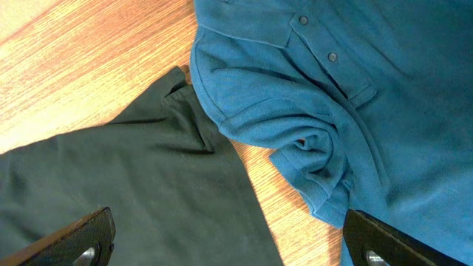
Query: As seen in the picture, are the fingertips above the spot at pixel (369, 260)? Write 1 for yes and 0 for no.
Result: 1
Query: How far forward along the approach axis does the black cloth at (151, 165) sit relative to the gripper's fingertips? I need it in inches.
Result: 7.4
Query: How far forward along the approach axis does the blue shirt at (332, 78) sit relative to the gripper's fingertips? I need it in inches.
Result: 9.0
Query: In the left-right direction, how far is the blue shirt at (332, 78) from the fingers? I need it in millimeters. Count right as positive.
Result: 122
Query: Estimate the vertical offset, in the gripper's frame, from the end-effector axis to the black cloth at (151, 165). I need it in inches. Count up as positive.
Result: -3.8
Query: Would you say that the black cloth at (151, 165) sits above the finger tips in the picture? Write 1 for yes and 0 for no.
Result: 1
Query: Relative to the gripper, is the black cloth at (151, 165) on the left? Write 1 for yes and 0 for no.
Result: 1
